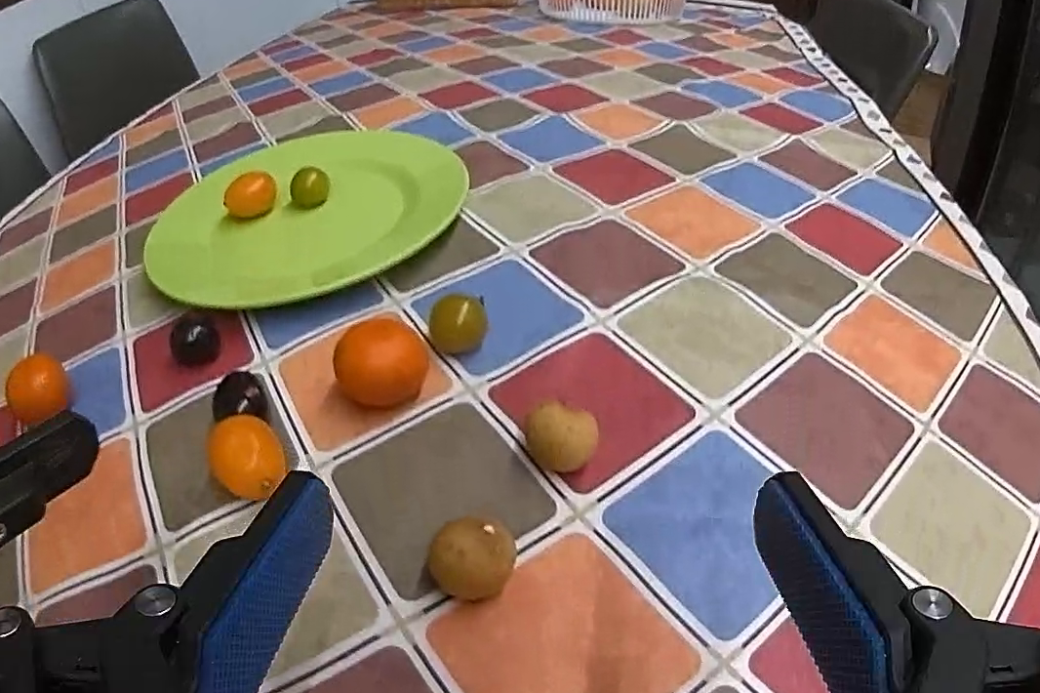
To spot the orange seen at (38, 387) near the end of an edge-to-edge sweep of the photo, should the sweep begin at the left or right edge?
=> right
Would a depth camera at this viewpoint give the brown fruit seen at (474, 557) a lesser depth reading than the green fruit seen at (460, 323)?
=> yes
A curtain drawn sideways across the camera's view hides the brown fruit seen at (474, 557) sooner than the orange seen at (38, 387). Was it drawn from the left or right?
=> right
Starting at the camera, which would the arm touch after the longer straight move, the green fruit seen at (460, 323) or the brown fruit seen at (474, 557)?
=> the green fruit
